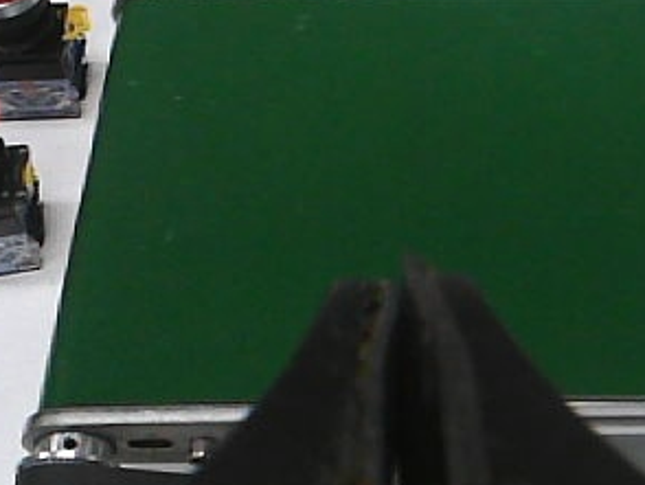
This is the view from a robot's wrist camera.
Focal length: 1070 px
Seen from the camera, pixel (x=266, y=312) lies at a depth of 30.3 centimetres.
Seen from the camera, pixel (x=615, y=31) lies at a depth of 35.1 centimetres.
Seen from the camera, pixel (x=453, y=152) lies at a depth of 32.9 centimetres.
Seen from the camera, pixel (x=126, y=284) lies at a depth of 31.0 centimetres.
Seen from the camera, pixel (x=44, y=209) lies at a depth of 40.6 centimetres.
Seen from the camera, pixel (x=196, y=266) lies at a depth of 31.2 centimetres.
